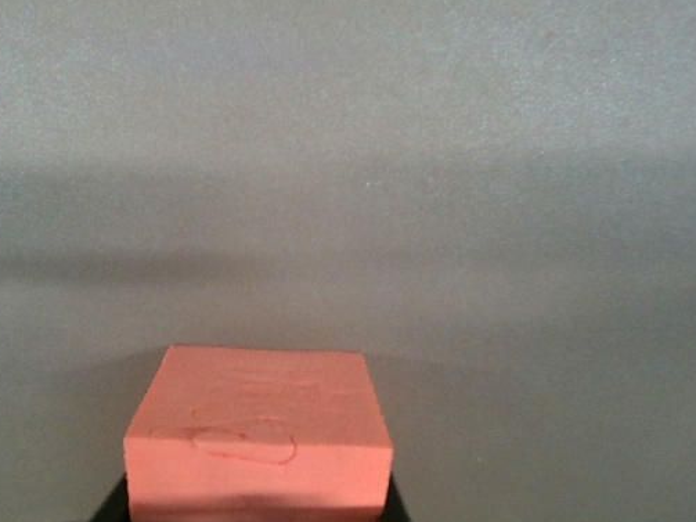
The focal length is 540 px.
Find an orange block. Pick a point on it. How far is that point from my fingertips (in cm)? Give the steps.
Where the fingertips would meet: at (259, 513), depth ≈ 16.4 cm
Orange block: at (259, 450), depth ≈ 12.2 cm
Ahead = object depth − fingertip depth = 12.2 − 16.4 = -4.2 cm
Right of the fingertips ≈ 0.3 cm
Down from the fingertips ≈ -3.0 cm
Total distance = √(ahead² + right² + down²) = √((-4.2)² + 0.3² + (-3.0)²) = 5.2 cm
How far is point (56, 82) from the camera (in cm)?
14.7
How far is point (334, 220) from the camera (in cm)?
15.9
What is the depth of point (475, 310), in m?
0.17
